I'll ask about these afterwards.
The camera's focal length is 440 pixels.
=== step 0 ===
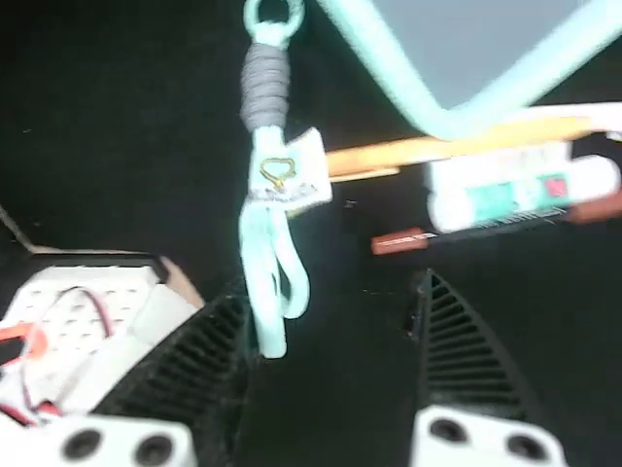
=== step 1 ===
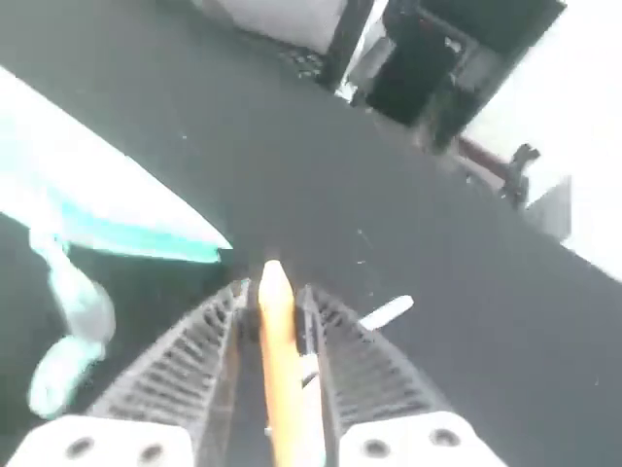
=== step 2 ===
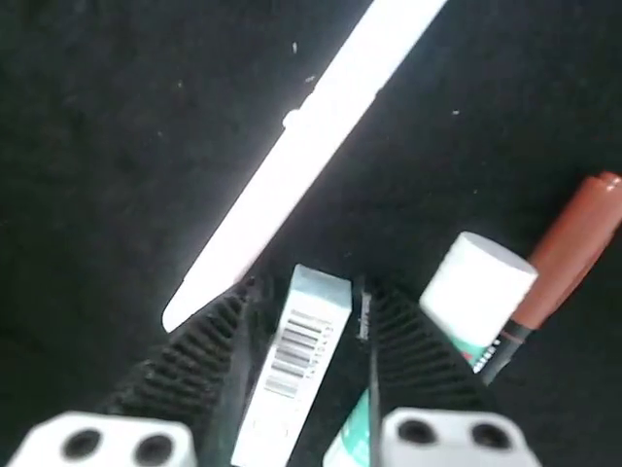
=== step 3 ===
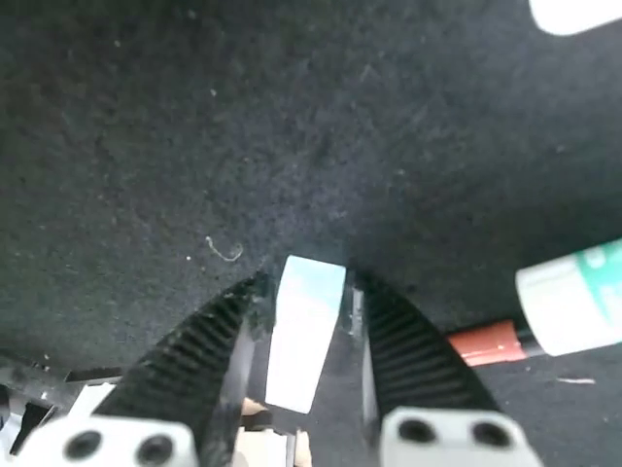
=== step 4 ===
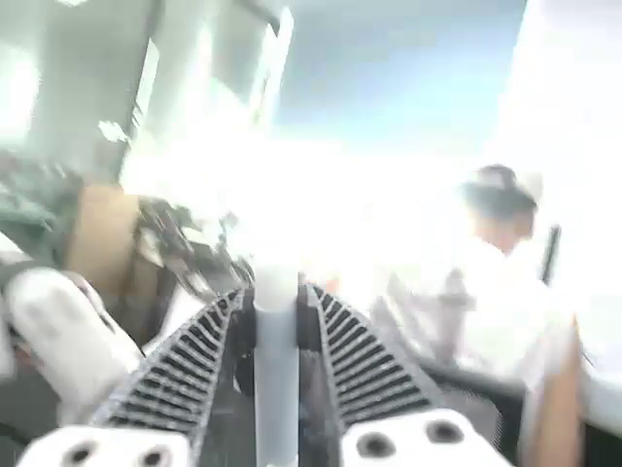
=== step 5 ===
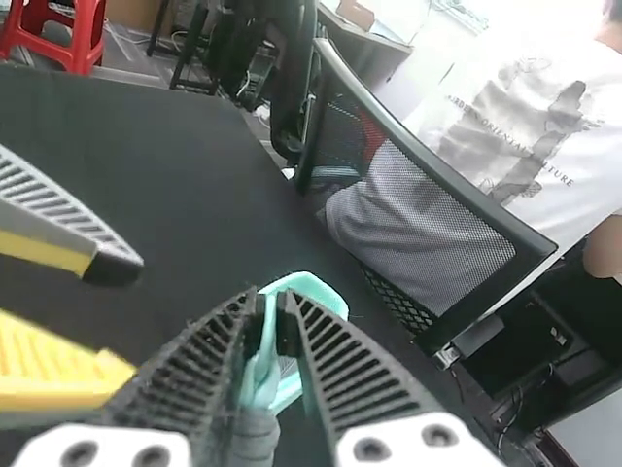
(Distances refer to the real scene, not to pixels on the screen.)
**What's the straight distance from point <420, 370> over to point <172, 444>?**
44.4 cm

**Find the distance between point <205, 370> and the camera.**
9.0 cm

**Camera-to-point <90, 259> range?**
12.6 cm

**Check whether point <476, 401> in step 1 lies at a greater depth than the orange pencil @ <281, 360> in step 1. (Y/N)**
Y

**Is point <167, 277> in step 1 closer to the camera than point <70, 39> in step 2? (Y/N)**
N

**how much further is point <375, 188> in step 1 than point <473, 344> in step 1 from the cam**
6.7 cm

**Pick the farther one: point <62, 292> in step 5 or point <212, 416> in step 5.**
point <62, 292> in step 5

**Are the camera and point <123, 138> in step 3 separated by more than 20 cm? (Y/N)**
N

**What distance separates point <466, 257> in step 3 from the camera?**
10.8 cm

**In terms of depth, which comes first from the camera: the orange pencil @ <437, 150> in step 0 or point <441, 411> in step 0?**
point <441, 411> in step 0

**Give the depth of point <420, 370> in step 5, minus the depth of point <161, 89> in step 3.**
39.0 cm

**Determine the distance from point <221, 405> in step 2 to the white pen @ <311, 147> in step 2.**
6.2 cm

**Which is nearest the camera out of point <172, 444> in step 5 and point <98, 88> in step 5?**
point <172, 444> in step 5

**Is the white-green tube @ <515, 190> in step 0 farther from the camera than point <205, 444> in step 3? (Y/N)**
Y

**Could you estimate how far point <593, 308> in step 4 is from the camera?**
151.2 cm

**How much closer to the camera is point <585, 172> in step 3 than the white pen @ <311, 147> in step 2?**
2.1 cm

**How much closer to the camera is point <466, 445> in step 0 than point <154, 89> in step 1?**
34.8 cm

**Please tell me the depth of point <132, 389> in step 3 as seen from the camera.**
8.9 cm

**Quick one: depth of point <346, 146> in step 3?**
9.2 cm

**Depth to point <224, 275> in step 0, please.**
22.0 cm

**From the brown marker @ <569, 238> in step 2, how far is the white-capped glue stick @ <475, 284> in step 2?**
2.7 cm

